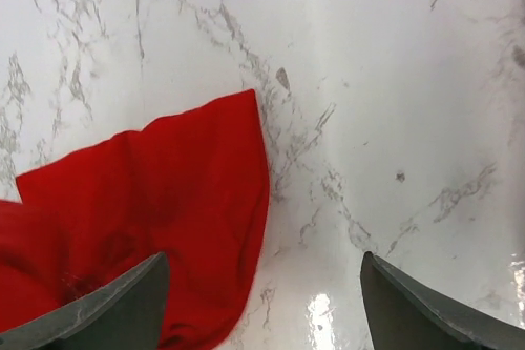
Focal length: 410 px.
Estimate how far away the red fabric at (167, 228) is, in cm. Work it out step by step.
Real span ≈ 16.3 cm
Opposite edges: (130, 131), (213, 347)
Span in the image = √((213 - 130)² + (347 - 131)²) = 231 px
Distance from the camera = focal length · real span / span in the image = 410 · 16.3 / 231 = 28.9 cm
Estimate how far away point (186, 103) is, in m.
0.288
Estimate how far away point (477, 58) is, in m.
0.208
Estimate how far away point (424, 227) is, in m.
0.217
